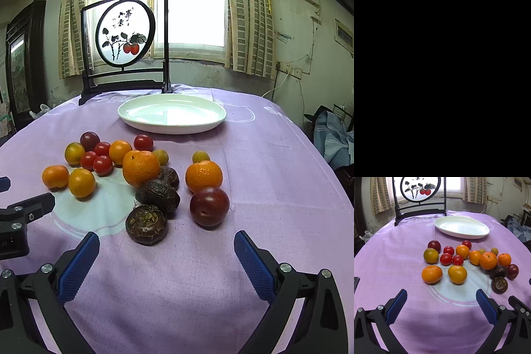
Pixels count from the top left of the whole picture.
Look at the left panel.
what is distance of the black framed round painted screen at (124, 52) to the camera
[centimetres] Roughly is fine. Approximately 47cm
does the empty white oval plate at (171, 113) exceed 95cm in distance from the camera No
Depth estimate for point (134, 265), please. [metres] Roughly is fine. Approximately 0.13m
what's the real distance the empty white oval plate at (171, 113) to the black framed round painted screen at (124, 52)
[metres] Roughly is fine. Approximately 0.35m
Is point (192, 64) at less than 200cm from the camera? Yes
